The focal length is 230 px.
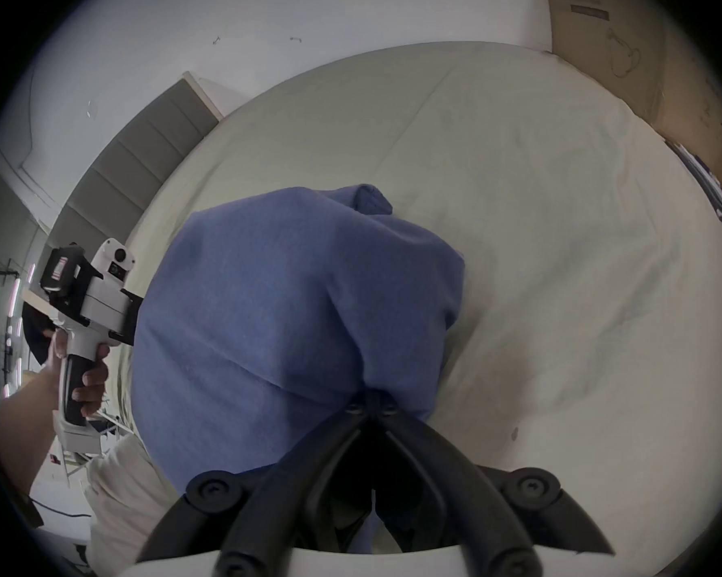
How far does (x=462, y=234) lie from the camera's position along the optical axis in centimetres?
11.3

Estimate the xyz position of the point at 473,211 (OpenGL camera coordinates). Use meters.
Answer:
(0.064, 0.045, -0.117)

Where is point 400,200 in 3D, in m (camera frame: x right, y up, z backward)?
(0.025, 0.056, -0.136)

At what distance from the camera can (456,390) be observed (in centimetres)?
8.6

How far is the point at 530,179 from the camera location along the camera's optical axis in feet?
0.37

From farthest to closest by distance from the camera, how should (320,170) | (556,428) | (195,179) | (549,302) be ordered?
(195,179) > (320,170) > (549,302) > (556,428)

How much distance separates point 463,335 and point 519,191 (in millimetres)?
98

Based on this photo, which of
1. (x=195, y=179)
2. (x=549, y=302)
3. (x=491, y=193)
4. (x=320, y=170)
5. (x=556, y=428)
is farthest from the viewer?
(x=195, y=179)

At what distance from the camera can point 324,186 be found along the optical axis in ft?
0.55

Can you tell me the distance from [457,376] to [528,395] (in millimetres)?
33

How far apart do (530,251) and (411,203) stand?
0.242 ft

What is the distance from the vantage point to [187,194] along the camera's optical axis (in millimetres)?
331

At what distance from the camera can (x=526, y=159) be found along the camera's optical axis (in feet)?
0.40

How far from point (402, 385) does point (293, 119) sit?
0.38 meters

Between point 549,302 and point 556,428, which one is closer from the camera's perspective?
point 556,428

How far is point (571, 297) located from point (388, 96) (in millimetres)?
290

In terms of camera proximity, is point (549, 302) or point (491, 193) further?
point (491, 193)

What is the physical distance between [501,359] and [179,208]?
47.7cm

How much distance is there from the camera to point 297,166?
0.20 m

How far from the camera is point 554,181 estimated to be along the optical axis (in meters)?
0.11

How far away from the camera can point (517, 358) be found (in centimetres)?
8.1

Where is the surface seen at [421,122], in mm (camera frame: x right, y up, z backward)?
(54, 153, -172)

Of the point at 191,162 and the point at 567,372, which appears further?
the point at 191,162
